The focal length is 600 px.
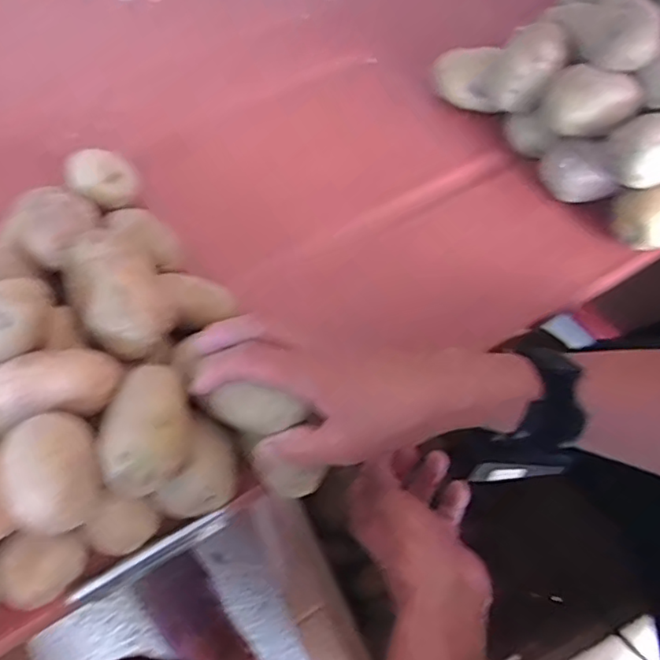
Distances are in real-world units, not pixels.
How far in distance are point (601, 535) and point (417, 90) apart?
0.514m

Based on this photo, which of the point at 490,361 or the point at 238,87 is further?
the point at 238,87

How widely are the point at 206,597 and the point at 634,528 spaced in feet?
1.582

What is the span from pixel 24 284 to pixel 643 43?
19.79 inches

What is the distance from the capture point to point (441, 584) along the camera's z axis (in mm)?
336

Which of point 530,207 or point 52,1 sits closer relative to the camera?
point 530,207

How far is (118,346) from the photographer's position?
0.393 meters

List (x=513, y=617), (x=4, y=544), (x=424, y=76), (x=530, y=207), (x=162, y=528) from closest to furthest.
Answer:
(x=4, y=544), (x=162, y=528), (x=530, y=207), (x=424, y=76), (x=513, y=617)

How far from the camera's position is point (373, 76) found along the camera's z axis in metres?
0.573

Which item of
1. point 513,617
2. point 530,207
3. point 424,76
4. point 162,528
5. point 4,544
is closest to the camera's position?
point 4,544

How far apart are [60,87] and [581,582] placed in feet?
2.663

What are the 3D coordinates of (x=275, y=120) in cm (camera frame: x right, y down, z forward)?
(-5.7, -21.9, 61.7)

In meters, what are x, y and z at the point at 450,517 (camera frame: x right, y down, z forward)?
(0.087, 0.136, 0.439)

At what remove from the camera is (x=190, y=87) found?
633mm

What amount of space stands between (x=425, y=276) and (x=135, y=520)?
1.167 feet

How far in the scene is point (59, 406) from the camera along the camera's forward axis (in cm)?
36.0

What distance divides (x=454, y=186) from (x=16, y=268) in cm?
35.8

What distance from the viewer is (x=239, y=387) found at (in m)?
0.357

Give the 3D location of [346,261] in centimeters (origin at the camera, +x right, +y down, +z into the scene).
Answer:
(1.8, -7.6, 65.5)

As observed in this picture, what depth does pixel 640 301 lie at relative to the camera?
2.546 ft

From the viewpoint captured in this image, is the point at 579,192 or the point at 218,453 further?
the point at 579,192

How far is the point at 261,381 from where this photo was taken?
35.4cm

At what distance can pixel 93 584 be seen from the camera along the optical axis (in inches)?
14.82
